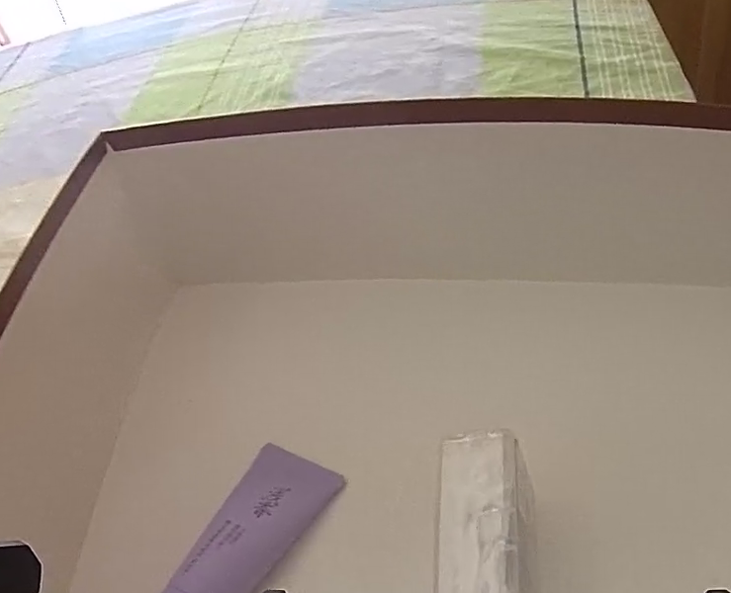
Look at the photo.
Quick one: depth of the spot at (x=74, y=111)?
Roughly 61.8 cm.
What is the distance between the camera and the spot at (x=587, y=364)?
Looks like 34.3 cm.
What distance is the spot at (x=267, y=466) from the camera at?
Close to 33.2 cm.
